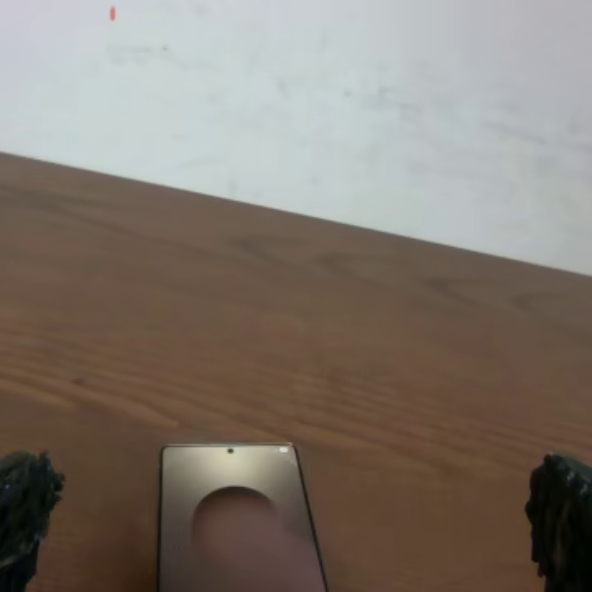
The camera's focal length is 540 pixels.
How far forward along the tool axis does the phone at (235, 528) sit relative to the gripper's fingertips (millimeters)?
116 millimetres

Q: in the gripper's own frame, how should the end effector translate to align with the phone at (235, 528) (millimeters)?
left 28 millimetres, down 148 millimetres

